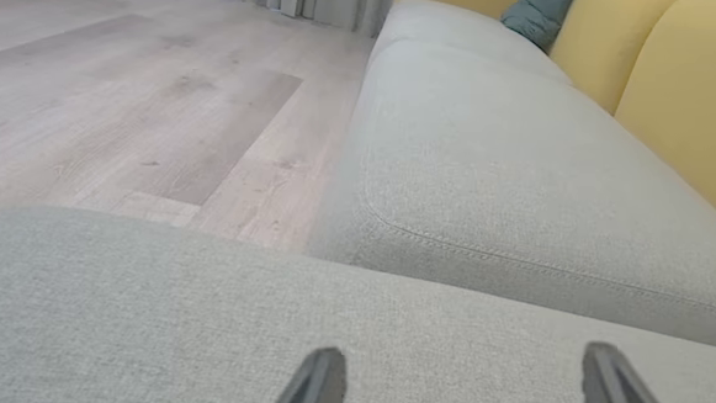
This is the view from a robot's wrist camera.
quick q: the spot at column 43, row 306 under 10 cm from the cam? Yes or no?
No
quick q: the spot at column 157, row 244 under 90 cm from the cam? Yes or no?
Yes
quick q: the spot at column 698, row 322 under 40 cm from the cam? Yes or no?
No
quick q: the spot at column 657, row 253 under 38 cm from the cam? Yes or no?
No
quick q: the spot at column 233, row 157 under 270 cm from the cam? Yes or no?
Yes
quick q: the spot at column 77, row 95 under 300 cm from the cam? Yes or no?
Yes
